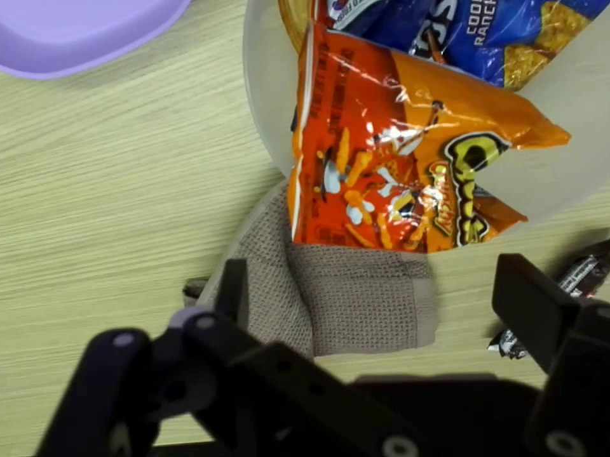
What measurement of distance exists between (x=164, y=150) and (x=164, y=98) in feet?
0.13

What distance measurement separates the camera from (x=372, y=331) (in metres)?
0.41

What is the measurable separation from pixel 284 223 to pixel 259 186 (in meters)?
0.04

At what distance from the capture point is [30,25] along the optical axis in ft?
1.01

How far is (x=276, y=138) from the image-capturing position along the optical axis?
272mm

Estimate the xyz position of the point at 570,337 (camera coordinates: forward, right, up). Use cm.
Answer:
(10.4, 5.8, -2.4)

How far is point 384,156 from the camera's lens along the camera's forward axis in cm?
20.6

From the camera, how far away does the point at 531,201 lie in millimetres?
293

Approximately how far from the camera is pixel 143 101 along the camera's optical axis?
1.089 ft

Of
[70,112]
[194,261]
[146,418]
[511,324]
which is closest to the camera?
[146,418]

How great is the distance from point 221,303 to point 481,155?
133 mm

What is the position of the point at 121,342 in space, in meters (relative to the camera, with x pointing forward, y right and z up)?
(0.105, -0.042, -0.026)

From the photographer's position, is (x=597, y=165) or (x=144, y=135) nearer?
(x=597, y=165)

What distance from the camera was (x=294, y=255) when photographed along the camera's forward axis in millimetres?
379

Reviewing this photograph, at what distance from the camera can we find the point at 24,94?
1.109 ft

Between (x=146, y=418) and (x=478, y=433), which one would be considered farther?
(x=146, y=418)

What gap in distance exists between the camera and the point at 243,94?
322mm

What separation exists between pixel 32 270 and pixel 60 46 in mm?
229

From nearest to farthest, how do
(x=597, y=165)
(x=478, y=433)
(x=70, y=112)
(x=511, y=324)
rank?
(x=478, y=433)
(x=511, y=324)
(x=597, y=165)
(x=70, y=112)

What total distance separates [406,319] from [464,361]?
0.09 metres

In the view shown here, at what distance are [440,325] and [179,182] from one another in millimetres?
258

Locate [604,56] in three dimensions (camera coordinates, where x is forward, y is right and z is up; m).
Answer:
(0.271, 0.169, 0.097)

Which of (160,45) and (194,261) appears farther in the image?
(194,261)
